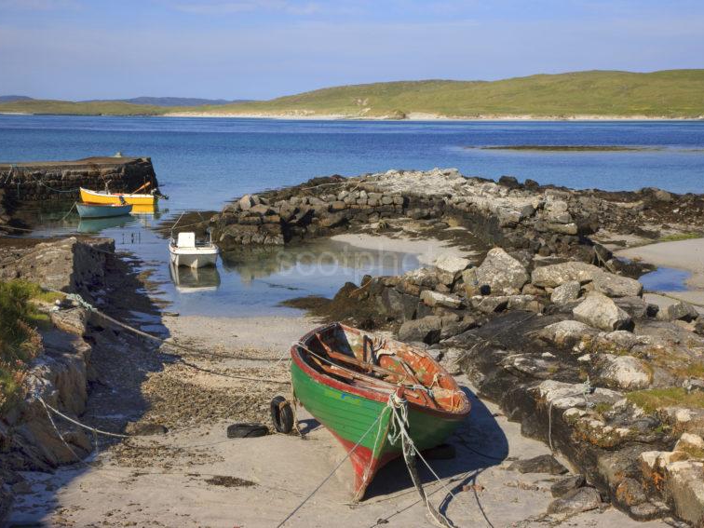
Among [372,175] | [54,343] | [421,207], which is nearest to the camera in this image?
[54,343]

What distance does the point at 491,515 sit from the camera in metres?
8.81

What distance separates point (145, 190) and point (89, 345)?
34689mm

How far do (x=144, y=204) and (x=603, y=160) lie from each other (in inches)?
1686

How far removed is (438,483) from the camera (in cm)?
970

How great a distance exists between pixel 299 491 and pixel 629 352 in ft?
19.5

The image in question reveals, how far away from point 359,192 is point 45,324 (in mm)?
24951

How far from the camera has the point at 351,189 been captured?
127ft

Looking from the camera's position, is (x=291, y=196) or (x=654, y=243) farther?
(x=291, y=196)

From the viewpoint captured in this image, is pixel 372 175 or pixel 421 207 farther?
pixel 372 175

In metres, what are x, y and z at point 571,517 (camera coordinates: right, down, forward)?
(2.36, 2.73, 8.53)

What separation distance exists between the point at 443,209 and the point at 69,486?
27.5 metres

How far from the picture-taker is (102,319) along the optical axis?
612 inches

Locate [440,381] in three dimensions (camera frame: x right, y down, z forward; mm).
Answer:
(1287, 1697, 11492)

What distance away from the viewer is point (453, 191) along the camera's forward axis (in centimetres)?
3779

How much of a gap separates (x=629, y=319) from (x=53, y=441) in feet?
31.0

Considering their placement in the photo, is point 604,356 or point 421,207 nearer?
point 604,356

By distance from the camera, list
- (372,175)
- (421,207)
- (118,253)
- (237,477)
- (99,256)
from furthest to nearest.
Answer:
1. (372,175)
2. (421,207)
3. (118,253)
4. (99,256)
5. (237,477)

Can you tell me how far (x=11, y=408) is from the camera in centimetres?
921

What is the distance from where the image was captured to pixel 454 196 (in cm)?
3554

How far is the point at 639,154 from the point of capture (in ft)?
245

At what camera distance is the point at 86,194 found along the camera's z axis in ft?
129

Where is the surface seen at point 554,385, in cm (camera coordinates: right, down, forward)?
(287, 173, 1124)
